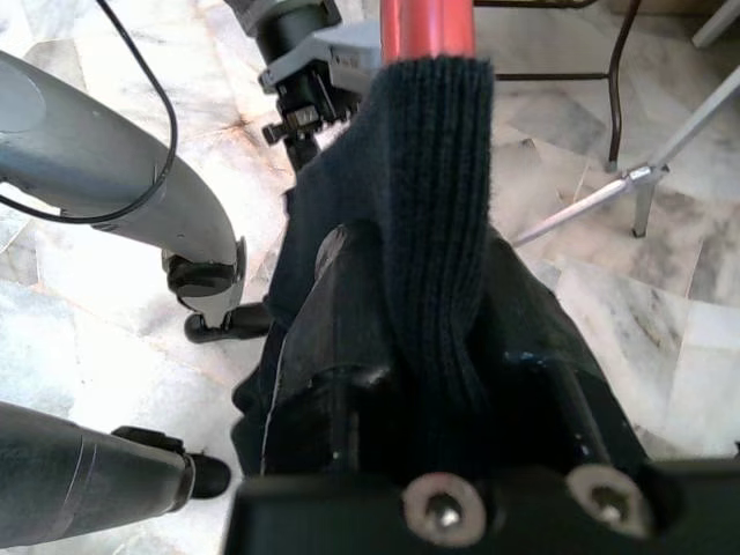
Tell me: the point at [665, 283] or the point at [87, 383], which is nearer the camera?
The point at [87, 383]
I need to know which of the point at [471, 386] and the point at [163, 399] is farther from the camera.
The point at [163, 399]
Is the point at [701, 463] more in the foreground than the point at [633, 376]?
Yes
Depth of the point at [187, 132] from the viewer?
1.037 m
What's the 3D distance the point at [187, 132] to the point at [87, 383]?
0.561 m
From the point at [471, 386], how far is the point at [701, 463]?
0.032 m
